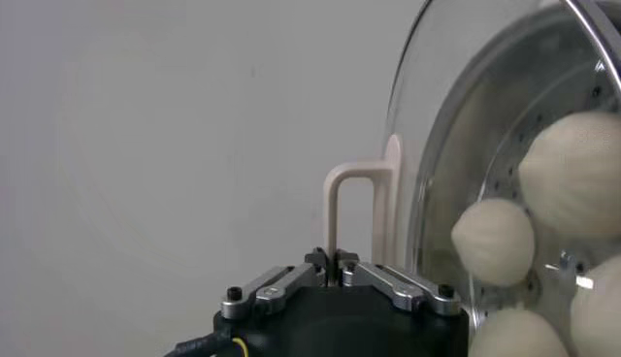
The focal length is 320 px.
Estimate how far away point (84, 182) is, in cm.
59.9
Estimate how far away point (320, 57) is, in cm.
53.3
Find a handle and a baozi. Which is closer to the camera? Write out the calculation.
Handle: at (349, 190), depth ≈ 55.8 cm
Baozi: at (496, 241), depth ≈ 26.2 cm
Comparison: 26.2 < 55.8
Answer: baozi
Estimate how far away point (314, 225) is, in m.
0.56
